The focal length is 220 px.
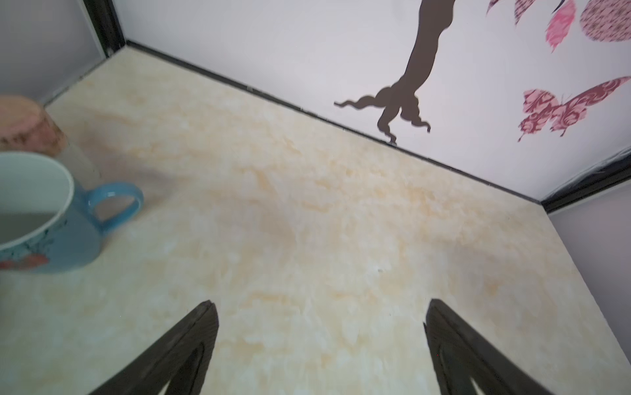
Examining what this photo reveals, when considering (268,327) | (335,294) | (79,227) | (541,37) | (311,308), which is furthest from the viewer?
(541,37)

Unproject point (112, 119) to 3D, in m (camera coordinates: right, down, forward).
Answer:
(-0.312, -0.099, 0.334)

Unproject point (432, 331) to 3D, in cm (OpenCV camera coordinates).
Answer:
(4.8, 5.5, 9.1)

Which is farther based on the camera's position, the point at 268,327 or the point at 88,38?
the point at 88,38

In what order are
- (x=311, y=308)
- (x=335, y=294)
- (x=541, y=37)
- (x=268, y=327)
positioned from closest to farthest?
1. (x=268, y=327)
2. (x=311, y=308)
3. (x=335, y=294)
4. (x=541, y=37)

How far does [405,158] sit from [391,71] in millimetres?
187

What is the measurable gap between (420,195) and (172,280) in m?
0.469

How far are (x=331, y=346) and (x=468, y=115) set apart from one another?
53.7 centimetres

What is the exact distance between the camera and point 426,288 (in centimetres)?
37.1

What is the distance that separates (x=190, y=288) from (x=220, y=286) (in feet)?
0.108

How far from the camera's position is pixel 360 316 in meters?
0.311

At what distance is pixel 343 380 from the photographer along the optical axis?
26.6cm

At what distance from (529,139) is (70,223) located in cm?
83.9

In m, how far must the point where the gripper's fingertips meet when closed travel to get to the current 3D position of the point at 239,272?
0.224

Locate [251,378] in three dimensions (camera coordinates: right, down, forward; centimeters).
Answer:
(-7.2, 19.1, 23.9)

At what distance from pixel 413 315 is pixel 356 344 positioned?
108 millimetres

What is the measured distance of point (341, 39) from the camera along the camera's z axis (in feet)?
1.368

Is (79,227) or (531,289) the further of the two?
(531,289)

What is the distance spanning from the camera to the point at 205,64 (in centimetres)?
46.4

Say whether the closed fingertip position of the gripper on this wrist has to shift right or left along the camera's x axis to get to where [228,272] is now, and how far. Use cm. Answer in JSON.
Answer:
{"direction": "left", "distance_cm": 11.5}

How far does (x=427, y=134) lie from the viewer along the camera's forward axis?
56.0 centimetres

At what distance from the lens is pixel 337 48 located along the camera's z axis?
429 mm

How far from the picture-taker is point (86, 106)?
330mm

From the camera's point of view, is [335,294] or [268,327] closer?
[268,327]

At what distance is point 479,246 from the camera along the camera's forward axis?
468 mm

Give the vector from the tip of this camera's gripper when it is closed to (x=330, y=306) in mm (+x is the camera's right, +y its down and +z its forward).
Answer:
(17, 101, 209)

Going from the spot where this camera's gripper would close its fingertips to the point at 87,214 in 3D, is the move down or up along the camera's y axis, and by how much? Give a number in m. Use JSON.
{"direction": "up", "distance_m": 0.029}
